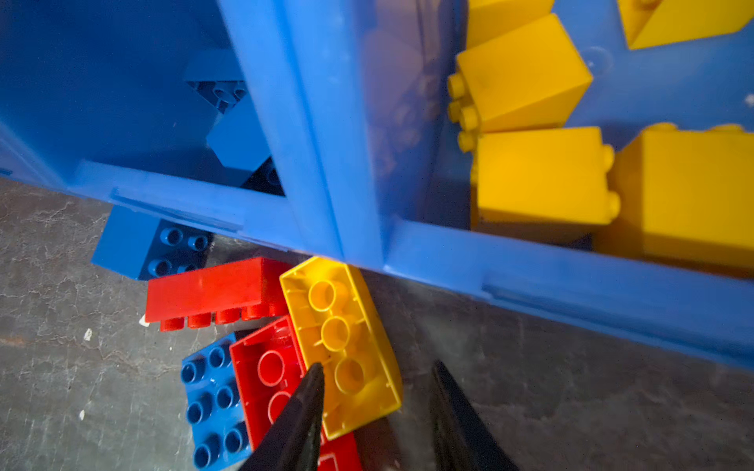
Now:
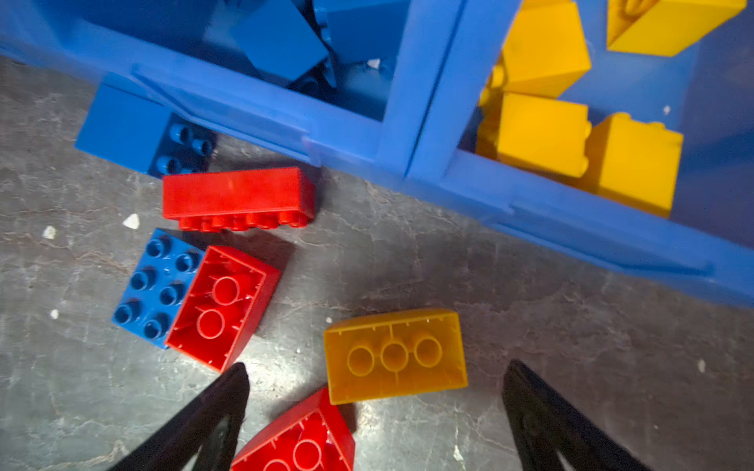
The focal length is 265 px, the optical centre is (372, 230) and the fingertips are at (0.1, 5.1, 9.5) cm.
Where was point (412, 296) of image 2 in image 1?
[414, 396]
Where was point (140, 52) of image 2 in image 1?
[117, 177]
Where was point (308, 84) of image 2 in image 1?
[273, 171]
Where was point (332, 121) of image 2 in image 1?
[263, 210]
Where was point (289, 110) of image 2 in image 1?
[227, 207]
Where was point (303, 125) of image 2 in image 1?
[239, 219]
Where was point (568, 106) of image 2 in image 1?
[569, 133]
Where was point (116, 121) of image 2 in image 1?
[120, 234]
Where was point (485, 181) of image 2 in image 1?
[444, 258]
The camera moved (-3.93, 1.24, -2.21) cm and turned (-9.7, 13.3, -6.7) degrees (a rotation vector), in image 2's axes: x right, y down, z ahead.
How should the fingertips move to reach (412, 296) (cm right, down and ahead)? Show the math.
Match in image 1: (414, 396)
Lens distortion: small
With the camera's turn undone = (414, 396) rotated by (9.7, -13.3, 6.7) degrees = (336, 339)
Parallax in x = 336 - 412 = -76 px
Pixels from centre = 336 - 372 = -36 px
Depth = (focal length * move right - pixels from centre * move ahead) / parallax = (265 * (-3.93) - (-36) * (-2.21)) / (-76) = (-1041.45 - 79.56) / (-76) = -1121.01 / (-76) = 14.8 cm
Right of the camera ~ 2.2 cm
Down from the camera ~ 3.4 cm
From the fingertips = (right, down, depth) - fingertips = (2.2, 3.4, 14.8) - (0.1, 5.1, 9.5) = (2.1, -1.7, 5.3) cm
Between the fingers? no
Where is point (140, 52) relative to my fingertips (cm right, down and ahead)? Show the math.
Match in image 1: (117, 177)
Lens distortion: small
With the camera's turn undone = (117, 177) rotated by (9.7, -13.3, 6.7) degrees = (-53, 53)
Parallax in x = -53 - 140 = -193 px
Pixels from centre = -53 - 372 = -425 px
Depth = (focal length * move right - pixels from centre * move ahead) / parallax = (265 * (-3.93) - (-425) * (-2.21)) / (-193) = (-1041.45 - 939.25) / (-193) = -1980.7 / (-193) = 10.3 cm
Right of the camera ~ -9.1 cm
Down from the camera ~ -6.5 cm
From the fingertips = (right, down, depth) - fingertips = (-9.1, -6.5, 10.3) - (0.1, 5.1, 9.5) = (-9.2, -11.6, 0.8) cm
Between the fingers? no
